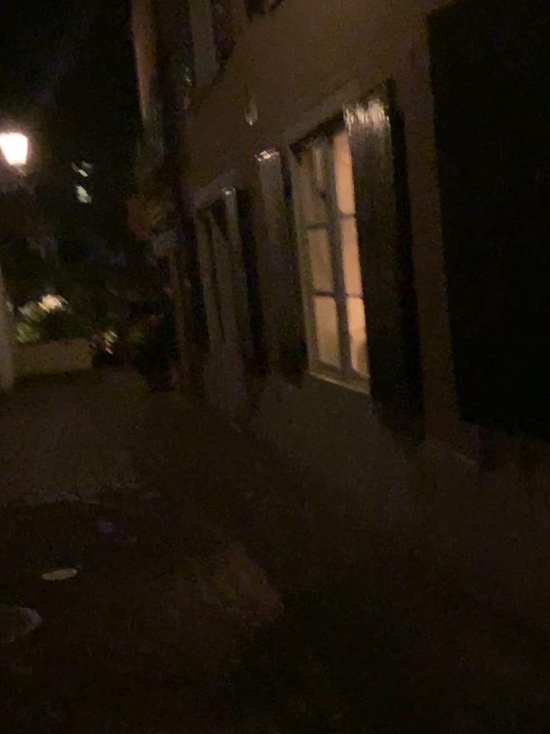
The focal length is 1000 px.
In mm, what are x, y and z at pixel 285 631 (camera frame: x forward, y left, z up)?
(4159, -47, -1121)

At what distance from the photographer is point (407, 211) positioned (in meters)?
4.39

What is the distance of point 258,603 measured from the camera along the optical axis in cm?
457

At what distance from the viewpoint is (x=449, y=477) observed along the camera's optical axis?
170 inches

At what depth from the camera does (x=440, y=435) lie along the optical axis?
427cm

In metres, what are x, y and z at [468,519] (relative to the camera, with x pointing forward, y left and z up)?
(4.16, -0.82, -0.64)

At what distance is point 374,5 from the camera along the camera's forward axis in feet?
14.8

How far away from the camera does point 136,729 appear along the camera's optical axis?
3.40 metres

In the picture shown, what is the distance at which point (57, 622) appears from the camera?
4.65 metres

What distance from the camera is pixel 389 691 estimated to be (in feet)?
11.2

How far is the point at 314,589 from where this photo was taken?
4669 mm

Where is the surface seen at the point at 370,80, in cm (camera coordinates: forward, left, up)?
(463, -44, 130)
